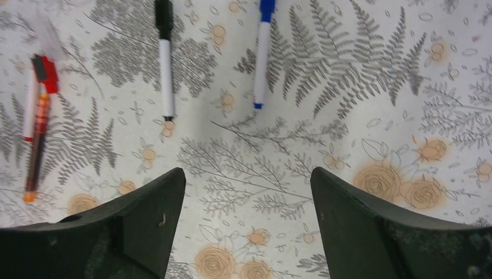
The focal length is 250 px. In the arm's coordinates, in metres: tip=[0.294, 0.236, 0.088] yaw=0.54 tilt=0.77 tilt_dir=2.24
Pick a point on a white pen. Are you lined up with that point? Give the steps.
White pen: at (165, 53)
Going straight down, the gripper lands at: (259, 152)
Offset right in the image ≈ -0.082 m
Offset up in the image ≈ 0.087 m
Image right, in the arm's axes = (cos(yaw), sin(yaw)) = (cos(0.54), sin(0.54)) = (0.858, 0.514)
Image up, in the arm's axes = (-sin(yaw), cos(yaw)) = (-0.514, 0.858)
Move = offset right × image right + offset up × image up = -0.082 × (0.858, 0.514) + 0.087 × (-0.514, 0.858) = (-0.115, 0.032) m
Goal = tip + move = (0.294, 0.236) + (-0.115, 0.032) = (0.179, 0.268) m
Distance to move = √((-0.115)² + 0.032²) = 0.119 m
Lined up (within 0.02 m)? 0.119 ≥ 0.02, so no
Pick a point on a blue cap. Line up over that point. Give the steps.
Blue cap: at (267, 11)
Going straight down, the gripper lands at: (259, 152)
Offset right in the image ≈ 0.008 m
Offset up in the image ≈ 0.118 m
Image right, in the arm's axes = (cos(yaw), sin(yaw)) = (cos(0.54), sin(0.54)) = (0.858, 0.514)
Image up, in the arm's axes = (-sin(yaw), cos(yaw)) = (-0.514, 0.858)
Move = offset right × image right + offset up × image up = 0.008 × (0.858, 0.514) + 0.118 × (-0.514, 0.858) = (-0.054, 0.105) m
Goal = tip + move = (0.294, 0.236) + (-0.054, 0.105) = (0.240, 0.341) m
Distance to move = √((-0.054)² + 0.105²) = 0.118 m
Already lined up (within 0.02 m)? 0.118 ≥ 0.02, so no
